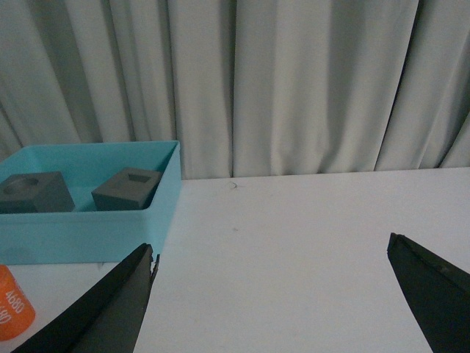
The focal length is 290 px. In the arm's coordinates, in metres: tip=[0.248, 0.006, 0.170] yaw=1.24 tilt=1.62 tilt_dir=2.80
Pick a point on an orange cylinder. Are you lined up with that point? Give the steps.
Orange cylinder: pixel (17, 312)
Where the gripper would land if lowered straight down: below the image
Error right in the image ≈ -0.273 m
Error up in the image ≈ 0.154 m
Image right, in the arm's axes = (cos(yaw), sin(yaw)) = (cos(1.24), sin(1.24)) = (0.325, 0.946)
Image up, in the arm's axes = (-sin(yaw), cos(yaw)) = (-0.946, 0.325)
Move = error right × image right + error up × image up = -0.273 × (0.325, 0.946) + 0.154 × (-0.946, 0.325) = (-0.234, -0.208) m
New position = tip + move = (0.248, 0.006) + (-0.234, -0.208) = (0.014, -0.202) m
Length of the move = √((-0.234)² + (-0.208)²) = 0.313 m
Lined up (within 0.02 m)? 0.313 ≥ 0.02, so no
